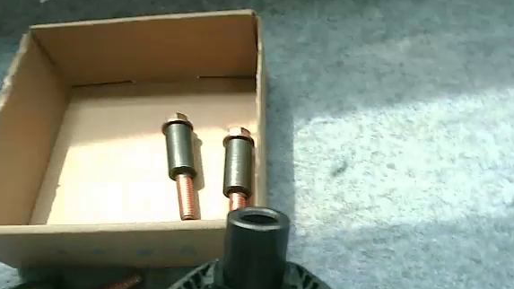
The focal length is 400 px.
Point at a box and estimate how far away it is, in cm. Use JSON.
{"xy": [77, 191], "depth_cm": 26.4}
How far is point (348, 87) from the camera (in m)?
0.292
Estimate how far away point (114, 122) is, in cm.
29.1
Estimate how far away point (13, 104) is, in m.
0.250
